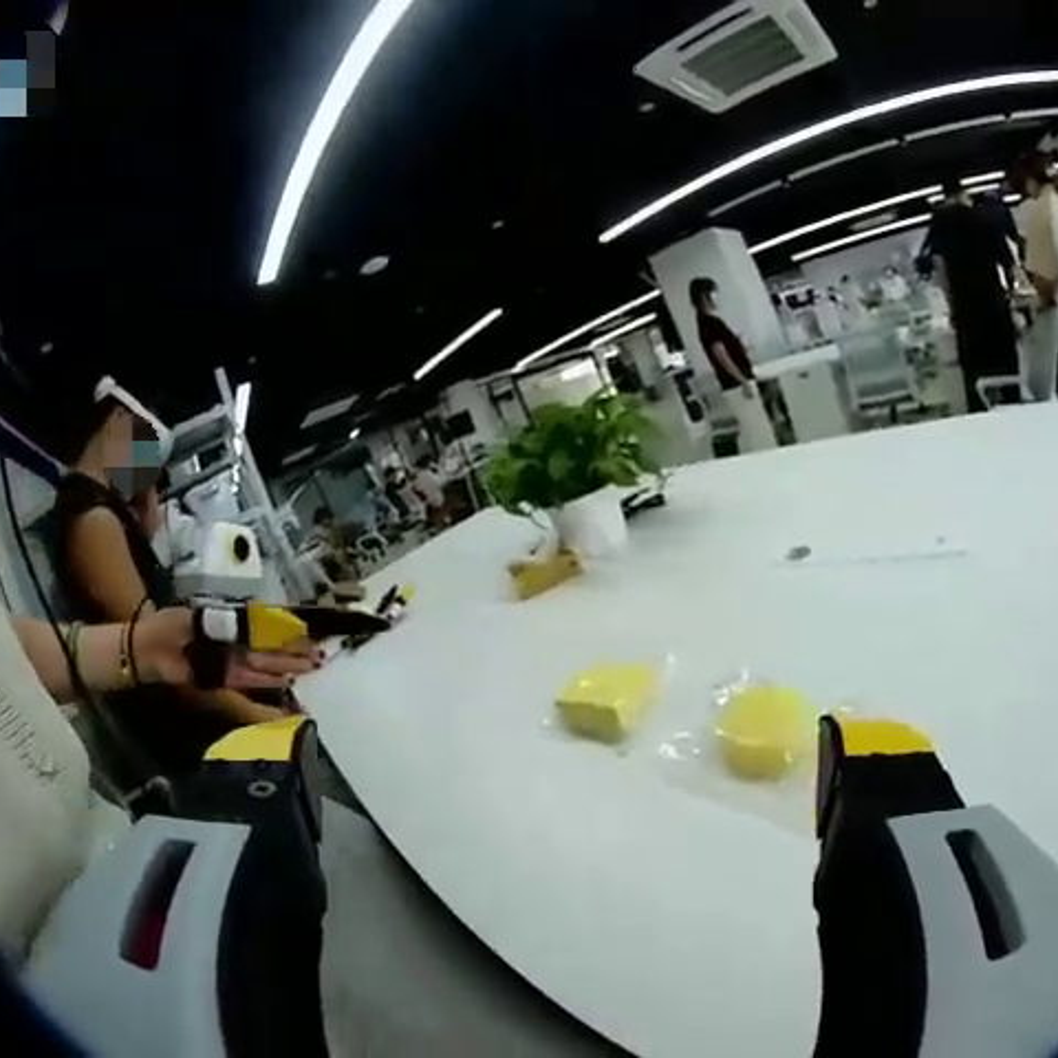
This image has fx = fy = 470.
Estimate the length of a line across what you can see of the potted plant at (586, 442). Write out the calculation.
True size ≈ 28.2 cm
Endpoints: (550, 514), (612, 392)
Size in pixels = √((612 − 550)² + (514 − 392)²) = 137 px
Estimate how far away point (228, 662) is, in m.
0.298
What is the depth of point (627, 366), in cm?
580.2
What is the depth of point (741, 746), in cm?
31.5
